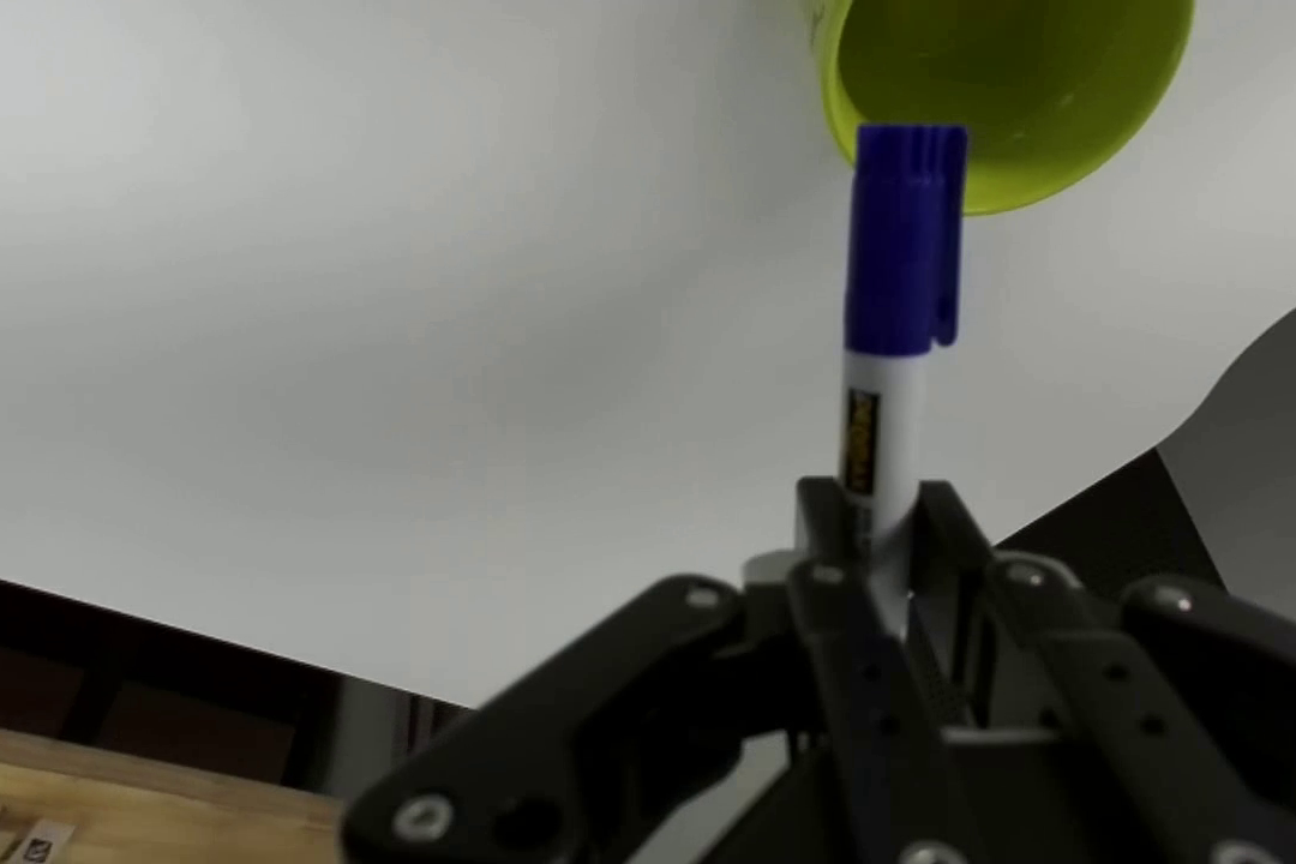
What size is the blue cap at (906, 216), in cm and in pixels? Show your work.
Physical span ≈ 3.7 cm
Endpoints: (898, 355), (912, 125)
Span in pixels = √((912 - 898)² + (355 - 125)²) = 230 px
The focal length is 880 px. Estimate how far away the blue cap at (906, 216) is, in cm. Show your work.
Distance = focal length · physical span / span in pixels = 880 · 3.7 / 230 = 14.2 cm
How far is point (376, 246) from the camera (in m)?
0.355
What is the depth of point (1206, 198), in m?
0.353
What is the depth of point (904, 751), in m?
0.084
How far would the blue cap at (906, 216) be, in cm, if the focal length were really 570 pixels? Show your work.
Distance = focal length · physical span / span in pixels = 570 · 3.7 / 230 = 9.2 cm
